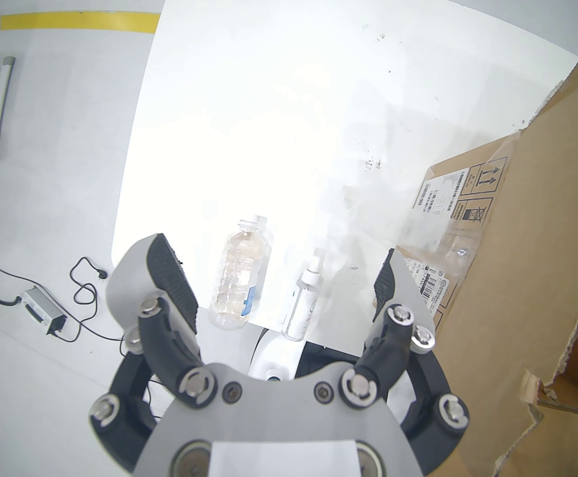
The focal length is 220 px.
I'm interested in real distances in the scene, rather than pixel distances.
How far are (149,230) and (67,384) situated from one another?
154.8cm

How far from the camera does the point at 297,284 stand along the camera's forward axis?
34.3 cm

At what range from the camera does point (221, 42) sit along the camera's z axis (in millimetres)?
328

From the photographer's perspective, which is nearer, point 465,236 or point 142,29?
point 465,236

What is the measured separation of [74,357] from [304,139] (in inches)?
65.42

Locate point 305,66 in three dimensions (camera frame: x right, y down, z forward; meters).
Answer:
(0.036, -0.267, 0.321)

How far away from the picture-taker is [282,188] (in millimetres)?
351

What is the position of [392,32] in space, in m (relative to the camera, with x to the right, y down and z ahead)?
(0.166, -0.312, 0.299)

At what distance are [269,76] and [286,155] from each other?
0.410 feet

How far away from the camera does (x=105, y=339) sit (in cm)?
109.7

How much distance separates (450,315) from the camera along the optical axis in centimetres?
17.9

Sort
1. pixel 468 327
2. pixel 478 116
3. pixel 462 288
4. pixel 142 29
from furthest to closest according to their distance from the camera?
pixel 142 29
pixel 478 116
pixel 462 288
pixel 468 327

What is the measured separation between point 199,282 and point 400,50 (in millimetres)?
493

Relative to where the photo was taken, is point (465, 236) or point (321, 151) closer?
point (465, 236)

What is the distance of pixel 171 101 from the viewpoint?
350 mm

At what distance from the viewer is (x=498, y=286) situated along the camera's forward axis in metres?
0.135

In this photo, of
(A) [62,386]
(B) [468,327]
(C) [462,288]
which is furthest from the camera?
(A) [62,386]

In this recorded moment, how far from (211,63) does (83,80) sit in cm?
121.9

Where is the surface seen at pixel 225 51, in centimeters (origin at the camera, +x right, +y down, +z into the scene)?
(-9.0, -30.2, 33.0)

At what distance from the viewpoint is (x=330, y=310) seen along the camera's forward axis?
0.368 metres

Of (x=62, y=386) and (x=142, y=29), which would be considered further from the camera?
(x=62, y=386)

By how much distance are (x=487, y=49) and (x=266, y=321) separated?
22.09 inches

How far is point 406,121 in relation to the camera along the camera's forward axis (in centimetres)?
31.6
